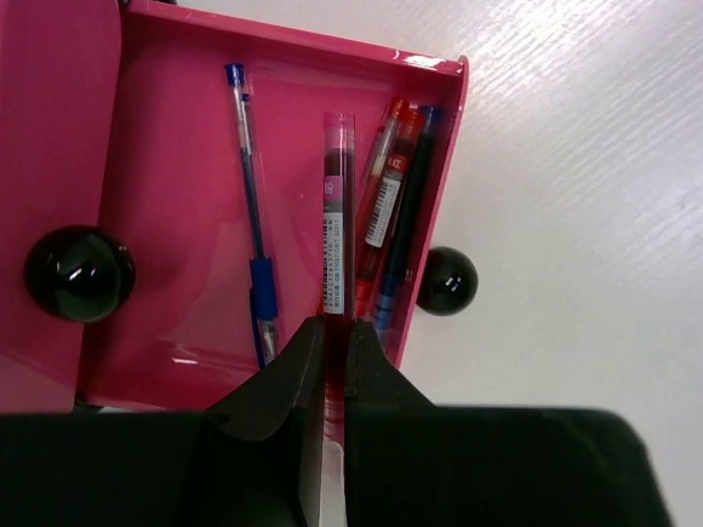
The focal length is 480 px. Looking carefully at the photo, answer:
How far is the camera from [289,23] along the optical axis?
20.8 cm

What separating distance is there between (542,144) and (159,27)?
6.45 inches

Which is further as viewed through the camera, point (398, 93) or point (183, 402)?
point (183, 402)

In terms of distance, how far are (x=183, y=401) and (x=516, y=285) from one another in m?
0.169

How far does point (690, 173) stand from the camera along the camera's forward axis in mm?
206

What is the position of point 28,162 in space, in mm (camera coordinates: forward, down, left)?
(129, -27, 87)

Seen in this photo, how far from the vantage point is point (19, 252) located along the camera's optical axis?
0.442 feet

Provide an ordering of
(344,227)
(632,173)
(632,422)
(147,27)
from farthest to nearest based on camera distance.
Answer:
(632,173), (147,27), (344,227), (632,422)

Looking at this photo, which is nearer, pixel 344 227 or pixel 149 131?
pixel 344 227

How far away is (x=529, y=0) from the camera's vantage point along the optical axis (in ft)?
0.643

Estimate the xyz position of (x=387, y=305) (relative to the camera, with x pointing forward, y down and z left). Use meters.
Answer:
(0.217, 0.019, -0.016)

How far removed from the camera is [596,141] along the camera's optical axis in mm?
207

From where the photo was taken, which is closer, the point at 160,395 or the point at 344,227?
the point at 344,227

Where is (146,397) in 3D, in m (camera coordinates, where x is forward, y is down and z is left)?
(0.223, 0.063, 0.097)

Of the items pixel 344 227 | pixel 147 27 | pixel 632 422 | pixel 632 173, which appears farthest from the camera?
pixel 632 173

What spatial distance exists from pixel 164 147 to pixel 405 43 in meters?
0.116

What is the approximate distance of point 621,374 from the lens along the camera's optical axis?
0.233 m

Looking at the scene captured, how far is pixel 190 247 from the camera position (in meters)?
0.226

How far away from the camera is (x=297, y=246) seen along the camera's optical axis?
225 millimetres

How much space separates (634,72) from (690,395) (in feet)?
0.521

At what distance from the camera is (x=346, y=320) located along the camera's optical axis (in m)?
0.140

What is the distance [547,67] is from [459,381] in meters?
0.153

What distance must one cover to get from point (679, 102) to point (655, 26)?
33mm
